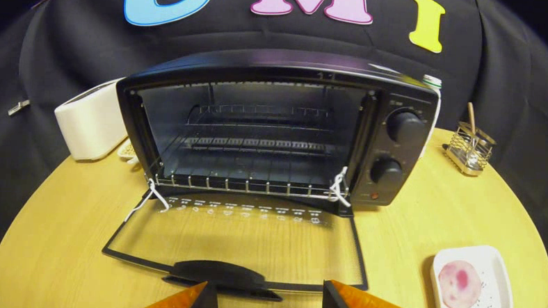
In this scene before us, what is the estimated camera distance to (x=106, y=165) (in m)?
0.390

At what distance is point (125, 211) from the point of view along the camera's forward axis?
10.81 inches

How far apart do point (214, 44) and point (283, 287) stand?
0.706 meters

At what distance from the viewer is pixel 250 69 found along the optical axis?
189 millimetres

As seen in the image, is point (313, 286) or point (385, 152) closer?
point (313, 286)

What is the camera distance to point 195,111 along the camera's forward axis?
394 mm

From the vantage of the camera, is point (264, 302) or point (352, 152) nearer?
point (264, 302)

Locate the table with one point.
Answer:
[52, 240]

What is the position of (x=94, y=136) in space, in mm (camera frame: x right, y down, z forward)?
(-379, -65, 375)

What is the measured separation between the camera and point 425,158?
1.445 ft

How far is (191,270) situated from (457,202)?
17.35 inches

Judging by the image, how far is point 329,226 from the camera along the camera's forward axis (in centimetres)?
26.5

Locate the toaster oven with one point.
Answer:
(277,130)

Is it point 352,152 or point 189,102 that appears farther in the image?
point 189,102

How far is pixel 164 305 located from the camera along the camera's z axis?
8.8 centimetres

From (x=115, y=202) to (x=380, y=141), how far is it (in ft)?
1.248

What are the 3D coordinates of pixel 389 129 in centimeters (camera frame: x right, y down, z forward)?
(11.4, -3.2, 20.9)

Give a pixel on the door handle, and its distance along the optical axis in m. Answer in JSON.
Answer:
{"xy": [222, 277], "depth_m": 0.183}

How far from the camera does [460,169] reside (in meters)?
0.404

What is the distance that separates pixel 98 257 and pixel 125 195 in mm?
133
